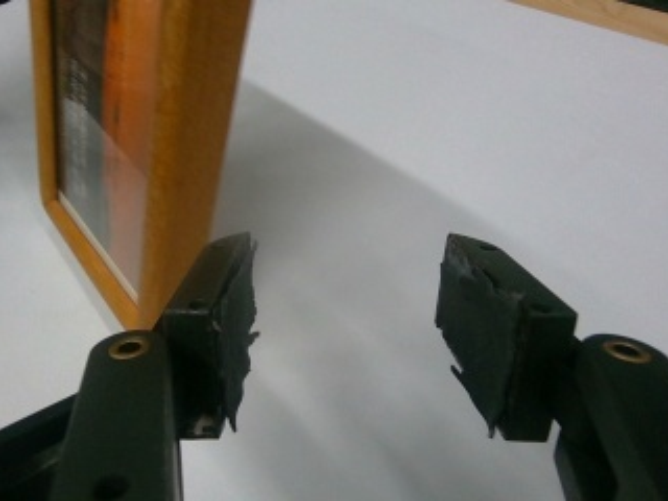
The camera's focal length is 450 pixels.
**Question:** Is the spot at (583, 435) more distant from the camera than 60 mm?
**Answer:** Yes

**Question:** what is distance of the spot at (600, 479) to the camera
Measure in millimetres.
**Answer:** About 67 mm.

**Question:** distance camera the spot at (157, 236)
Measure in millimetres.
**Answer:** Roughly 143 mm.

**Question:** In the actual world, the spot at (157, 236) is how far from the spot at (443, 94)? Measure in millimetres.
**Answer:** About 211 mm, straight-line.

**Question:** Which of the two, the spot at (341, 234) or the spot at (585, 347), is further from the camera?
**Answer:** The farther one is the spot at (341, 234).

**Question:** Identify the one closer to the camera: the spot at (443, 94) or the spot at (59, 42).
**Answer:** The spot at (59, 42), by the look of it.

